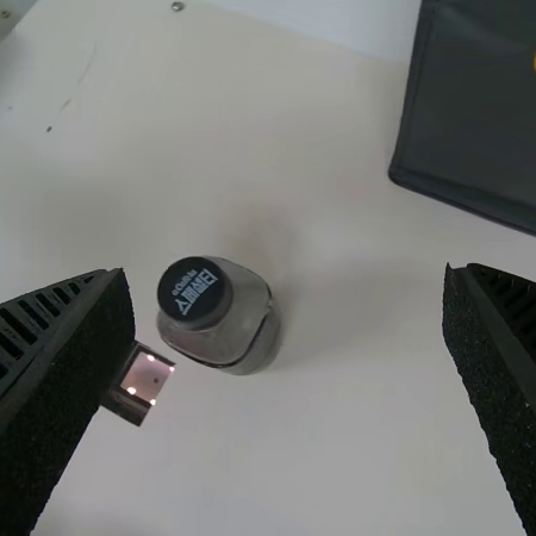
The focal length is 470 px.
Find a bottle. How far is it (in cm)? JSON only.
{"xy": [218, 316], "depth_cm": 26.5}
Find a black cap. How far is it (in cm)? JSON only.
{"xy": [194, 292], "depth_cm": 26.1}
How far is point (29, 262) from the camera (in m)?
0.444
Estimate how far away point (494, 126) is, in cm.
32.7
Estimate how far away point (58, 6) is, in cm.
55.9
